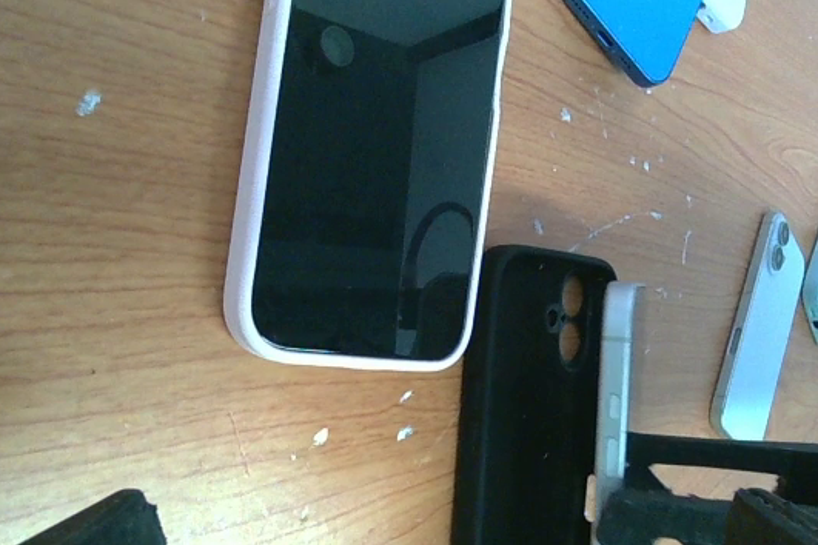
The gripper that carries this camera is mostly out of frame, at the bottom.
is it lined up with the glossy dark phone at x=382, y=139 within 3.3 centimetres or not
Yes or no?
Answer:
No.
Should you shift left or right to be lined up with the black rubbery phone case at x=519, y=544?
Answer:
Right.
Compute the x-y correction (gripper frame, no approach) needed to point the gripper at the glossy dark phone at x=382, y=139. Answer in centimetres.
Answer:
Left 1.5 centimetres, up 4.5 centimetres.
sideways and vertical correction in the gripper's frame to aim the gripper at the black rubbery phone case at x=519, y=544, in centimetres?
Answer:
Right 3.1 centimetres, down 10.3 centimetres.
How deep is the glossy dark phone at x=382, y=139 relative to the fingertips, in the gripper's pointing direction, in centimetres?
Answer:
9.2 centimetres.
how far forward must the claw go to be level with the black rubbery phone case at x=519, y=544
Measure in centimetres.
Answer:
9.5 centimetres.
